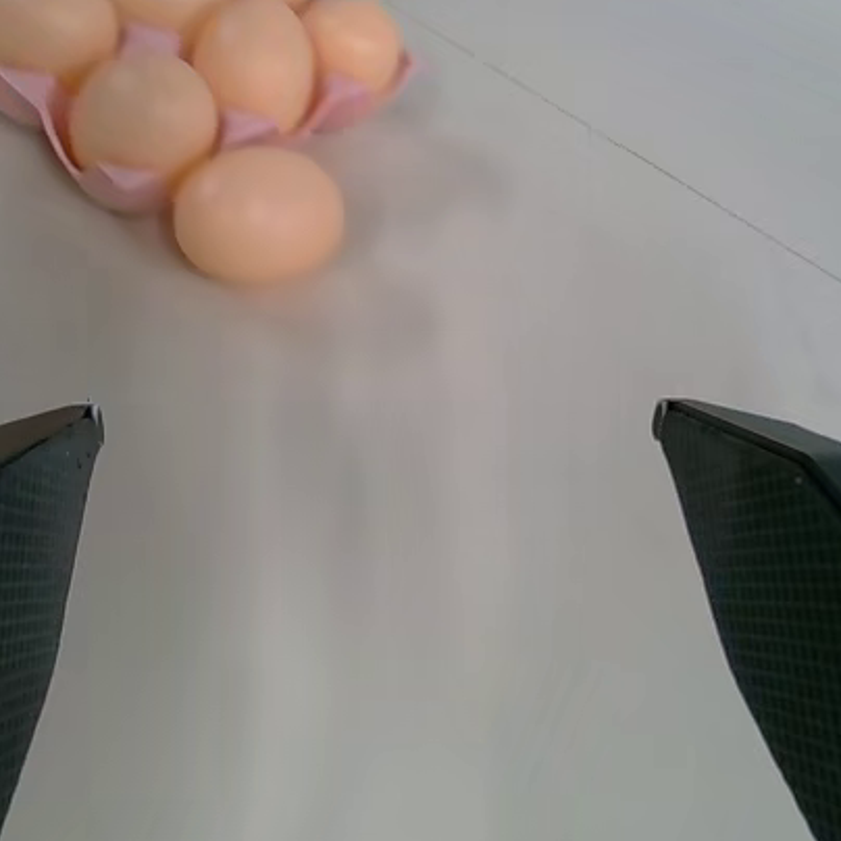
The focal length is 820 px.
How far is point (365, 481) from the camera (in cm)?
21.0
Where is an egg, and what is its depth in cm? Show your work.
Location: (259, 213)
Endpoints: (173, 216), (342, 216)
Size in the image = 342 - 173 = 169 px
True size ≈ 4.7 cm
Distance = focal length * true size / size in the image = 820 * 4.7 / 169 = 22.8 cm
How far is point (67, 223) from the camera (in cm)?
25.0
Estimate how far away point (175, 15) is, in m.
0.26
